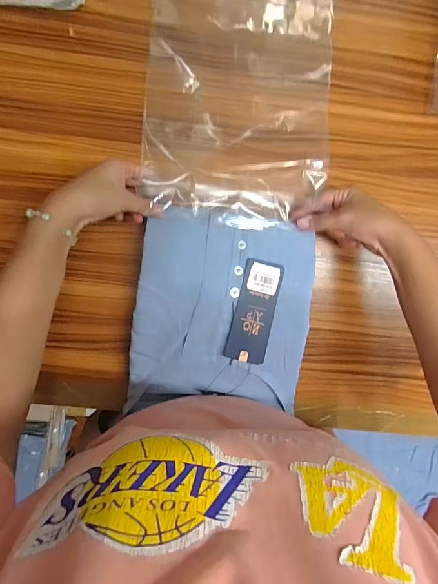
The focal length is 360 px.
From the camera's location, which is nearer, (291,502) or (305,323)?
(291,502)

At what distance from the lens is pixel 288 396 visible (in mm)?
452

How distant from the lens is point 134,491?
0.648 feet

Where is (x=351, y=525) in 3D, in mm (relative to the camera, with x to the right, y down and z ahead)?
(72, 126, 203)

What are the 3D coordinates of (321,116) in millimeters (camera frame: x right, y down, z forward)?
(128, -219, 445)

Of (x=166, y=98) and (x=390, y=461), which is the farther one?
(x=390, y=461)

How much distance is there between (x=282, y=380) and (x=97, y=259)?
0.272m

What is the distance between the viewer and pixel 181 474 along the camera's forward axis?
0.708 feet

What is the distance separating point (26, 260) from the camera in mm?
324

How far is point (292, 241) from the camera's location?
435mm

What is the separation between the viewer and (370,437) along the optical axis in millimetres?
1002

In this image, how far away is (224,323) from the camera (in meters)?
0.430

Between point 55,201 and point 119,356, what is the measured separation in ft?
0.690

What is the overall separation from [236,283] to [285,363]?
0.374 ft

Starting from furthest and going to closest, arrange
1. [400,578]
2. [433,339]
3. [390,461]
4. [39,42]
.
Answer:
1. [390,461]
2. [39,42]
3. [433,339]
4. [400,578]

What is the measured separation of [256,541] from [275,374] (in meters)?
0.254

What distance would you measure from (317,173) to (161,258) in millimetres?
211

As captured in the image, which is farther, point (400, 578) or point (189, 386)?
point (189, 386)

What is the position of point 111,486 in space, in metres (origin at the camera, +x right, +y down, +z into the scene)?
(-0.058, 0.104, 0.199)

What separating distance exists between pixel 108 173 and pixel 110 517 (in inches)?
12.22

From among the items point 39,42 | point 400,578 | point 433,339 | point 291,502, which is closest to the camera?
point 400,578

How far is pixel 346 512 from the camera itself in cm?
21.0

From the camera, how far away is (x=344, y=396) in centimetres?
49.9
